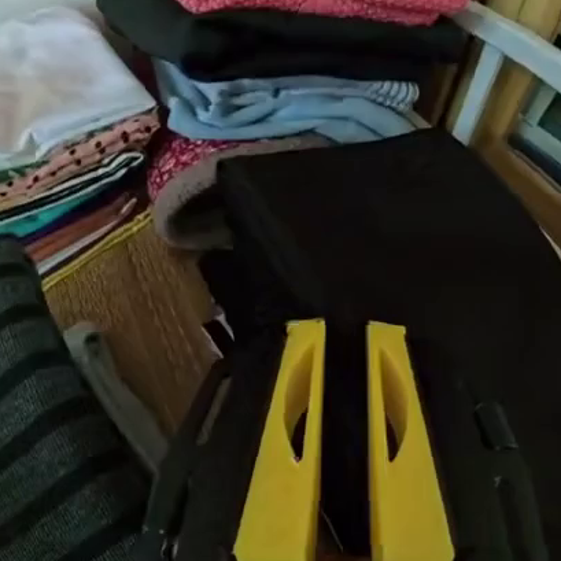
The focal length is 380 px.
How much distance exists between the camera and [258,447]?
0.249 feet

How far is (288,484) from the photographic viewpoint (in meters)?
0.067

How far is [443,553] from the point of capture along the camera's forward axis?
0.166 feet

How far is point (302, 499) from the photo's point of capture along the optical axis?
0.209 ft

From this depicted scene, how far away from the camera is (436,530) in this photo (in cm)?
5.5

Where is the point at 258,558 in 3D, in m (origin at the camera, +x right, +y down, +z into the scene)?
(-0.005, 0.047, 0.055)

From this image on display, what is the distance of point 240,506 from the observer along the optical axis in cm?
6.4

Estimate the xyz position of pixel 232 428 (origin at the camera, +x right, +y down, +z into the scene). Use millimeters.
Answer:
(-11, 32, 81)

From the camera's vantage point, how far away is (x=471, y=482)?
6.2 centimetres

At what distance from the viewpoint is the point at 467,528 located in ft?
0.175

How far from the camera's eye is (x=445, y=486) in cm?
6.2
